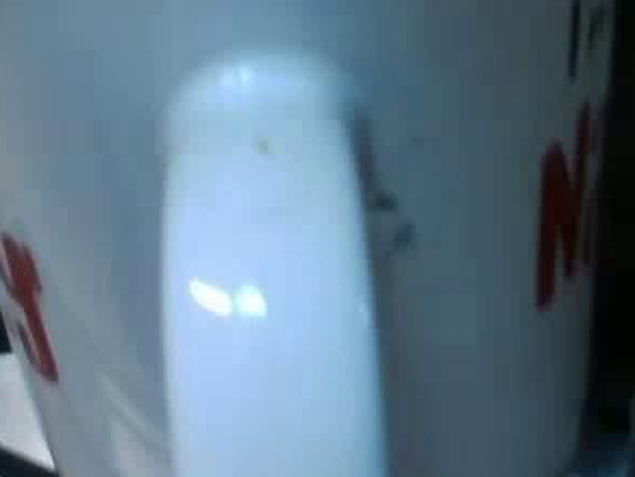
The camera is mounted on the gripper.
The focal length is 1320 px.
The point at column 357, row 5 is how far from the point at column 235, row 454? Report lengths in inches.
1.6 in or so.
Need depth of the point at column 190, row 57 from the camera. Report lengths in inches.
It's roughly 4.5 in from the lens.
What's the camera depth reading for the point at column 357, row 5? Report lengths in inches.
4.5 in from the camera.
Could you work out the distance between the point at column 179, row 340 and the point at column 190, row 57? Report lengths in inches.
Best guess: 1.0 in.
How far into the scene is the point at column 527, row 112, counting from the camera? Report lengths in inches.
It's about 5.2 in away.
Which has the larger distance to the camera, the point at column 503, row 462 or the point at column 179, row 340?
That's the point at column 503, row 462.
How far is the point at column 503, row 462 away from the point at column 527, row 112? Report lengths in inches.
Roughly 2.0 in in a straight line.
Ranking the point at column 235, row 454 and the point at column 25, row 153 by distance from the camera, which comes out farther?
It would be the point at column 25, row 153.
